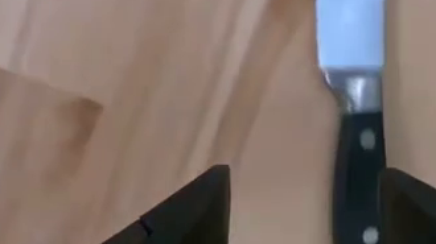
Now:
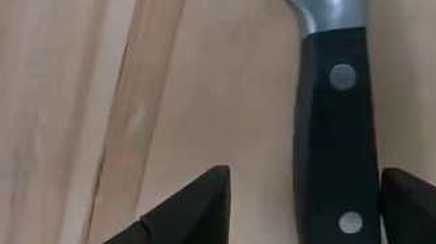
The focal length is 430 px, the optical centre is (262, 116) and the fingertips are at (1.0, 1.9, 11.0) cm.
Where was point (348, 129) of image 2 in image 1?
[372, 176]
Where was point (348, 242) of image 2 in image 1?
out of view
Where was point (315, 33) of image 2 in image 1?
[349, 114]
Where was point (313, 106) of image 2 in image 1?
[348, 161]
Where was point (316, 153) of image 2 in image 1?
[352, 191]
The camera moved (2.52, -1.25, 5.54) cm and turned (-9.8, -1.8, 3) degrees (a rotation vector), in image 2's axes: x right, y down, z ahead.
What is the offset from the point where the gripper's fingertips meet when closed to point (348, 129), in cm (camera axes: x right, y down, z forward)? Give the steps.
In image 1: (372, 176)
Lens distortion: small
With the camera's turn undone = (372, 176) rotated by (9.8, 1.8, -3) degrees = (387, 96)
Disparity in x = 387 - 348 = 39 px
Pixels from centre = 387 - 262 = 125 px
Depth = (focal length * move right - pixels from centre * move ahead) / disparity = (430 * 2.52 - 125 * 5.54) / 39 = (1083.6 - 692.5) / 39 = 391.1 / 39 = 10.0 cm
Right of the camera = (x - centre x) * depth / focal length = (348 - 262) * 10.0 / 430 = 2.0 cm
Down from the camera = (y - centre y) * depth / focal length = (129 - 116) * 10.0 / 430 = 0.3 cm
From the fingertips = (right, down, depth) - fingertips = (2.0, 0.3, 10.0) - (1.0, 1.9, 11.0) = (1.0, -1.6, -1.0) cm
If I closed now, would that point be between the fingertips? no
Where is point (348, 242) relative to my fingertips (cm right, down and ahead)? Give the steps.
In image 1: out of view, so can't triangulate
Estimated depth ~ 10.4 cm
Right of the camera = (x - centre x) * depth / focal length = (348 - 262) * 10.4 / 430 = 2.1 cm
Down from the camera = (y - centre y) * depth / focal length = (242 - 116) * 10.4 / 430 = 3.0 cm
From the fingertips = (right, down, depth) - fingertips = (2.1, 3.0, 10.4) - (1.0, 1.9, 11.0) = (1.1, 1.1, -0.6) cm
If I closed now, would that point be between the fingertips? yes
